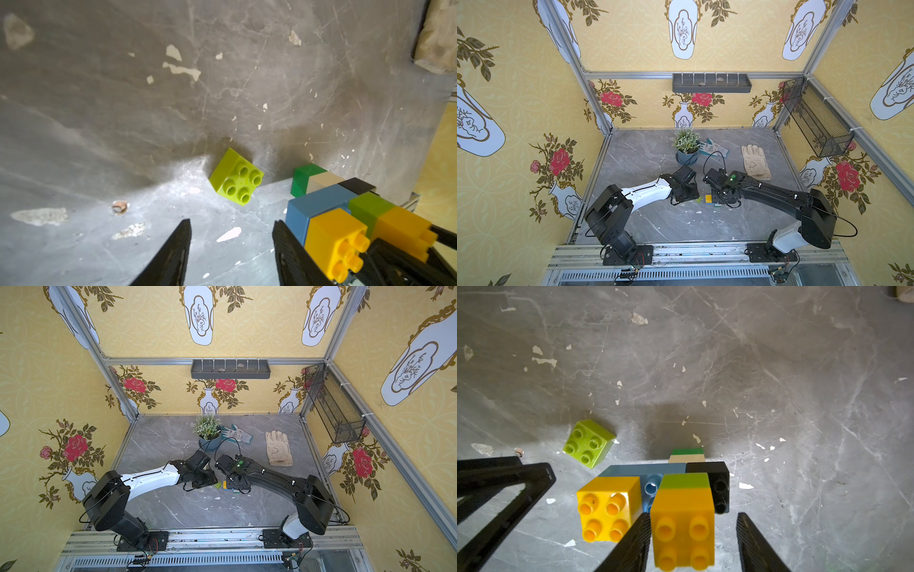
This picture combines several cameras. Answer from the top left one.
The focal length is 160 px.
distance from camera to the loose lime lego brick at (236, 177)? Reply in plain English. The range from the camera to the loose lime lego brick at (236, 177) is 121 mm.
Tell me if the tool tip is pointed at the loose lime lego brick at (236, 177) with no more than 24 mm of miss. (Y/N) Y
